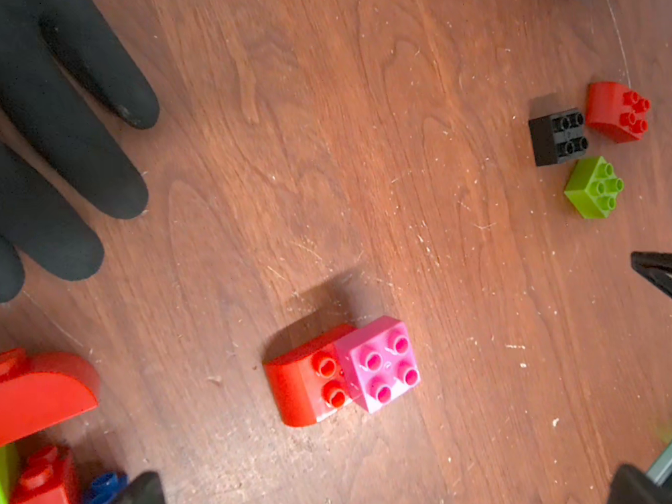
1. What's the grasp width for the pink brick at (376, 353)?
That'd be about 36 mm.
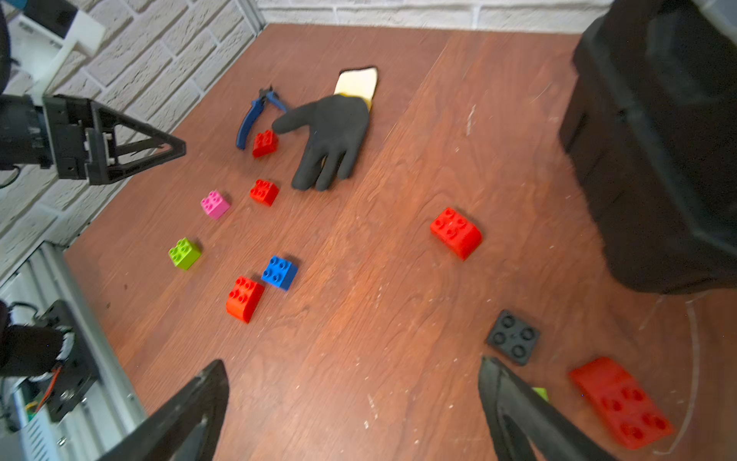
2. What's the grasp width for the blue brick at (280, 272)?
That'd be about 36 mm.
